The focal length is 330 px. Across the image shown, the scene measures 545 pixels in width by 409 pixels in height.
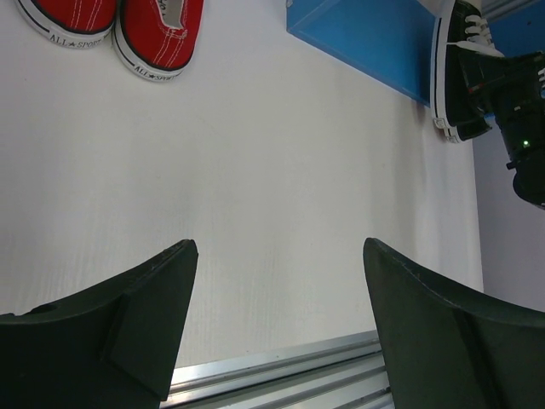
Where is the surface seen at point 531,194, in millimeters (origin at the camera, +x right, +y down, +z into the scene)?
(333, -14, 429)

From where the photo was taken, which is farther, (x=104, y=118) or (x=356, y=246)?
(x=356, y=246)

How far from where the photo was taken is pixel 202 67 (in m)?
0.331

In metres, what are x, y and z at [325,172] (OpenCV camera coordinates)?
(0.063, -0.042, 0.428)

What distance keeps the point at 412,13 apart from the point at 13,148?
65.3 centimetres

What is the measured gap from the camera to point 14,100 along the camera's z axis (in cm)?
23.3

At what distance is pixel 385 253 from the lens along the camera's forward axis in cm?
12.0

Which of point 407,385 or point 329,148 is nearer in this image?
point 407,385

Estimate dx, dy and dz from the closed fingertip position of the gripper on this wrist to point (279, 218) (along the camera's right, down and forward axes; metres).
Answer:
(0.002, -0.004, 0.224)

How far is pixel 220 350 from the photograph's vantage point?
31.2 centimetres

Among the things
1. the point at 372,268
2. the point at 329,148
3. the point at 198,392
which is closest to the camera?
the point at 372,268

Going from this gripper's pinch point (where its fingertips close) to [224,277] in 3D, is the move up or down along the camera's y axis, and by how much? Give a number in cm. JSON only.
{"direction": "down", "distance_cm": 5.1}

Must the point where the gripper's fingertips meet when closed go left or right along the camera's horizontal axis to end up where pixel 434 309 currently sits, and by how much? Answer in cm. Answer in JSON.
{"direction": "right", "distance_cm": 3.7}

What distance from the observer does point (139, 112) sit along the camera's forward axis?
288 mm

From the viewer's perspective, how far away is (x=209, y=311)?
0.309 m

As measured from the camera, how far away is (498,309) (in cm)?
7.1

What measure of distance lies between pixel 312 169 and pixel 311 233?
7.9cm

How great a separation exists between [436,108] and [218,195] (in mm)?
428

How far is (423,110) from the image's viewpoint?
0.611 metres

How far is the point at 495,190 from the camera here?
2.438 feet

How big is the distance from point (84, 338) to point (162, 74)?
26.6cm

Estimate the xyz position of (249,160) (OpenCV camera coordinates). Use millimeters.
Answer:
(-30, -47, 355)

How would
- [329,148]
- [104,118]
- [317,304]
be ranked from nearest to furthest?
[104,118], [317,304], [329,148]

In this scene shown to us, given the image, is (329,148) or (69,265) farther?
(329,148)

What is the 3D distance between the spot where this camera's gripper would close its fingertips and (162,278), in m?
0.057

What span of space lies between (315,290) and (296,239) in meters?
0.068

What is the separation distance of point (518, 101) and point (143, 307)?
22.30 inches
